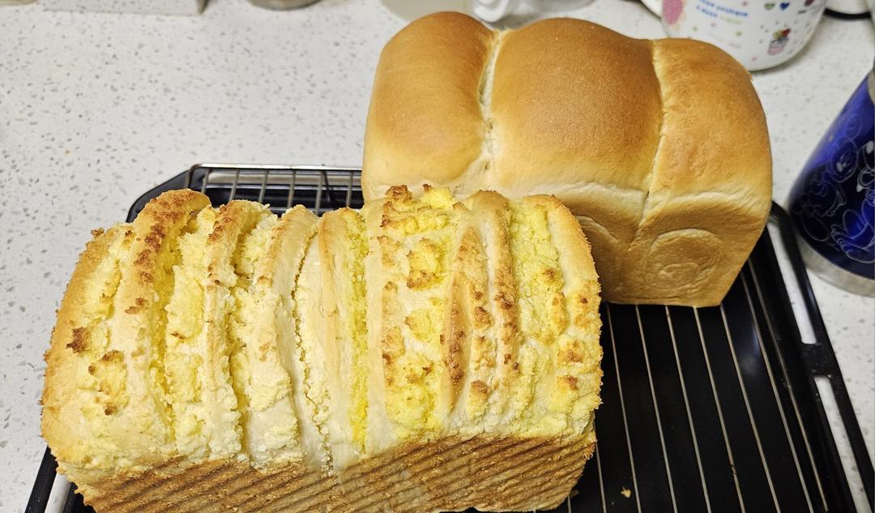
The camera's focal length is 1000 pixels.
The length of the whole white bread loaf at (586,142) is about 18.5 centimetres.
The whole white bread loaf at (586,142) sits 43.3 centimetres from the camera.
